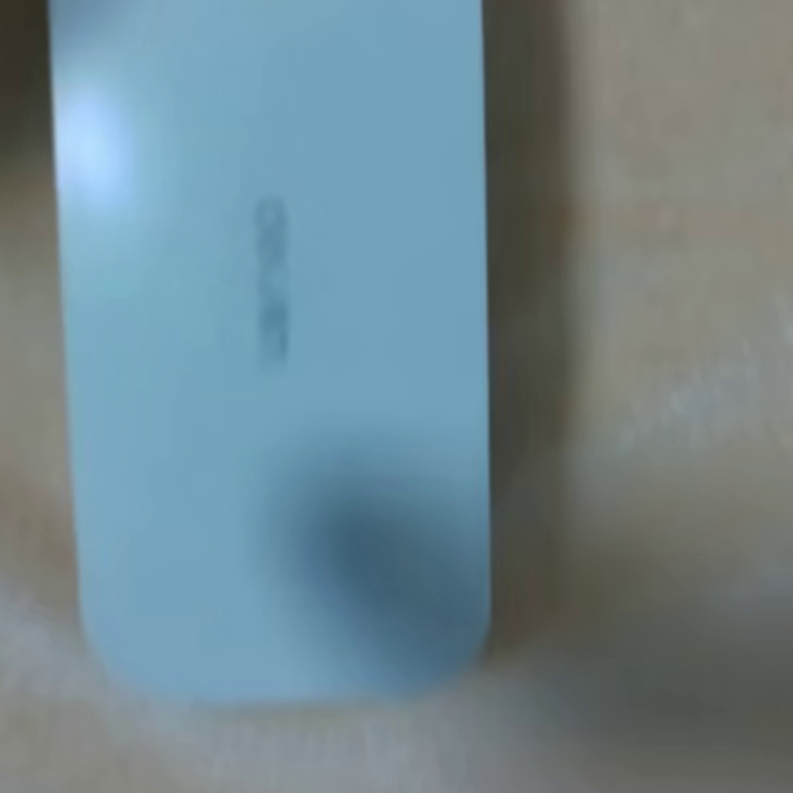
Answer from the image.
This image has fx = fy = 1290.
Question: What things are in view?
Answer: A light blue, rounded-corner object with faint dark lettering lies on a tan surface.

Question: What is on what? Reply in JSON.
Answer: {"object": "light blue rounded object", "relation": "on", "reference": "tan surface"}

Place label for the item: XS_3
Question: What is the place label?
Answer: XS_3

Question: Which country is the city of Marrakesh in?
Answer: Morocco

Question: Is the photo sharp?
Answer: No, it is blurry, with a bright glare spot near the upper left.

Question: Is the gap between the fingertips and the point at (266,244) smaller than 0.11m?
Answer: yep

